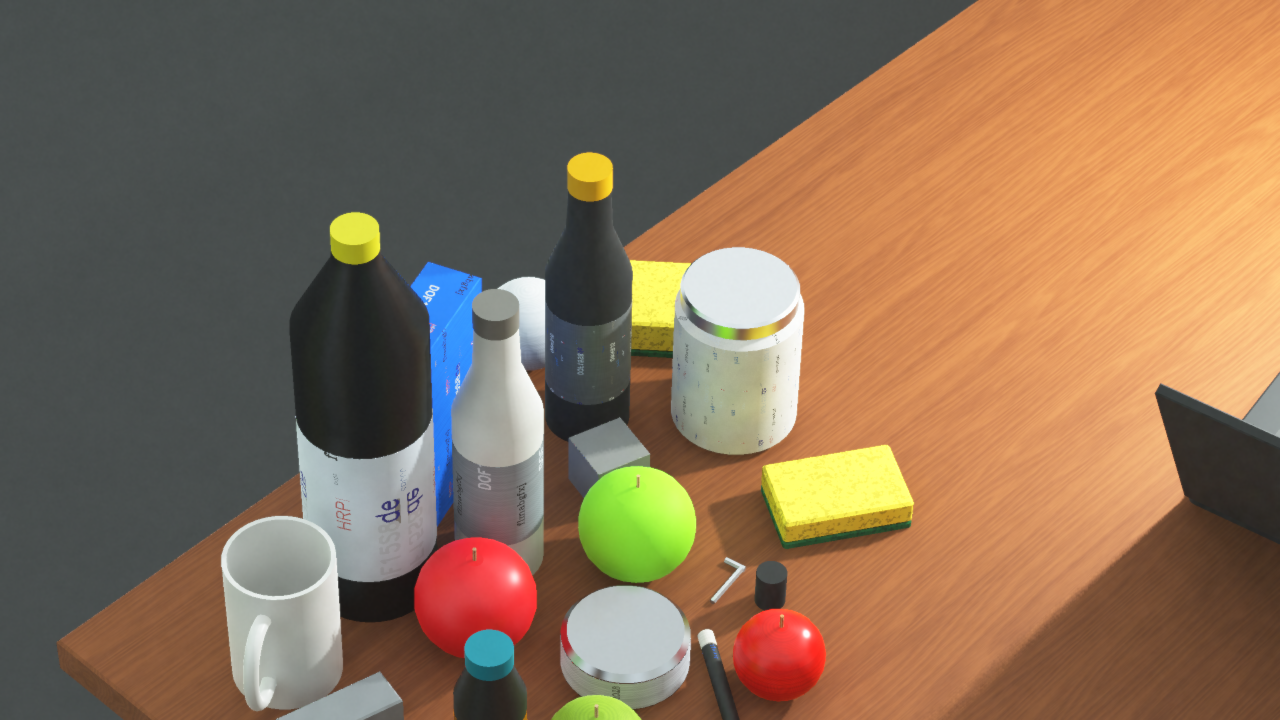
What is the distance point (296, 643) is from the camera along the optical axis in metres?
2.100

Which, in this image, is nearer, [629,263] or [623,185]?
[629,263]

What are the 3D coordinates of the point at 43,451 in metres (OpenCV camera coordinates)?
(-0.619, 0.095, 3.423)

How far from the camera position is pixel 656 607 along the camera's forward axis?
2.165 m

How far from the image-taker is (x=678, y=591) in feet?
7.293

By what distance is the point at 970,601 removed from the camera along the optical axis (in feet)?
7.288

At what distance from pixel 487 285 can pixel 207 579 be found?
1.422 meters

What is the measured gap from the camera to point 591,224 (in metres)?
2.198

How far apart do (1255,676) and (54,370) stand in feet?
5.561

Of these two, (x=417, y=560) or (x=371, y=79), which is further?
(x=371, y=79)

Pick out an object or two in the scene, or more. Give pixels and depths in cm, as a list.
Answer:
- jar (736, 351): 224.0 cm
- can (625, 645): 214.1 cm

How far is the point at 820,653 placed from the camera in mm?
2132

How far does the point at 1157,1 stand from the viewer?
270.3 centimetres

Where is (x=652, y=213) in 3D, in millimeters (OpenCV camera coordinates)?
(14, -165, 3712)

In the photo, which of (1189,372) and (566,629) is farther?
(1189,372)

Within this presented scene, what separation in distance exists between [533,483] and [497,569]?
6.8 cm

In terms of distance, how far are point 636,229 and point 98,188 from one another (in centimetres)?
61.0

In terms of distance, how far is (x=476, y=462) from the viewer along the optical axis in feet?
7.035
